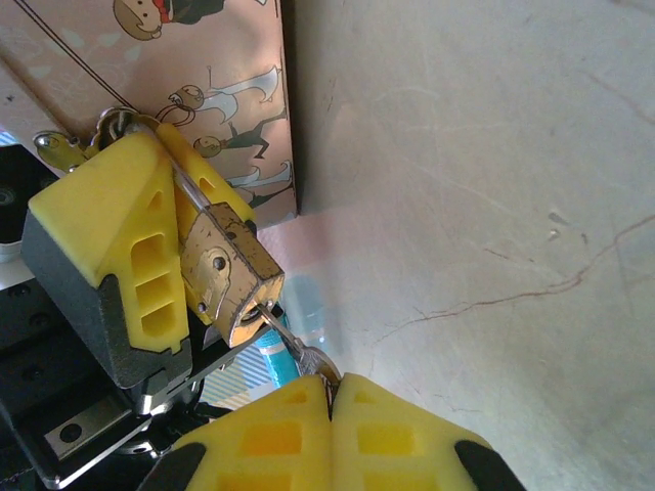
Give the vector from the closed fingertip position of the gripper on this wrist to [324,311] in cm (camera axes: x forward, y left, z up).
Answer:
(16.6, 0.0, -0.6)

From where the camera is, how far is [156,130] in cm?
11.7

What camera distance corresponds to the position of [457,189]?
0.288ft

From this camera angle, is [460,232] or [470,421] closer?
[460,232]

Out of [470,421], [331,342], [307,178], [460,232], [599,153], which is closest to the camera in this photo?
[599,153]

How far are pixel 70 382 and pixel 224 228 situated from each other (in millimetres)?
81

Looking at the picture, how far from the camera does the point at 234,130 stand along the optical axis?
143 millimetres

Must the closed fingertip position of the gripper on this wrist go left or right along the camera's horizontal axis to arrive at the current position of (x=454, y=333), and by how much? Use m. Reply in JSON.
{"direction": "right", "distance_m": 0.034}

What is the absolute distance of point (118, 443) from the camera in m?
0.137

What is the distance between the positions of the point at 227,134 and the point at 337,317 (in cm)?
12.5

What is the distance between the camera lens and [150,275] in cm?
11.1

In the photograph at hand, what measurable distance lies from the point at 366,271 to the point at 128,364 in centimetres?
9.0

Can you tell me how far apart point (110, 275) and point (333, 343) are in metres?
0.183

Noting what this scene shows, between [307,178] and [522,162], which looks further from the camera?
[307,178]

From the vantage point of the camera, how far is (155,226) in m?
0.107

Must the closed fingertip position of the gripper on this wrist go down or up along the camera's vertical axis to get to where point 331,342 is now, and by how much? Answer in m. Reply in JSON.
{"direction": "down", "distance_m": 0.029}

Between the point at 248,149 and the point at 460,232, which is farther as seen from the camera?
the point at 248,149

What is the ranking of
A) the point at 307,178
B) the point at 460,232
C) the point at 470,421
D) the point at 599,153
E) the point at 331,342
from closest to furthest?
the point at 599,153 < the point at 460,232 < the point at 470,421 < the point at 307,178 < the point at 331,342

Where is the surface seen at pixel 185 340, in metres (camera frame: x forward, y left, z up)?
(0.130, 0.045, -0.030)

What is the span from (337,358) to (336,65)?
189 millimetres

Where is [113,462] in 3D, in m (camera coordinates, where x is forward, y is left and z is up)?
(0.188, 0.099, -0.102)

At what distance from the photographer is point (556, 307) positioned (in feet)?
0.232

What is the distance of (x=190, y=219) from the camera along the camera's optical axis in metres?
0.112

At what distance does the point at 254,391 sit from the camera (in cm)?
69.3

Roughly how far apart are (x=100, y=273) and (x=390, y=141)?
8.3cm

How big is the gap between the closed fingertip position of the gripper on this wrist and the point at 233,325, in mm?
38

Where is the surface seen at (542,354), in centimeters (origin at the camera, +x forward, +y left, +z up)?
(7.8, -4.3, -2.1)
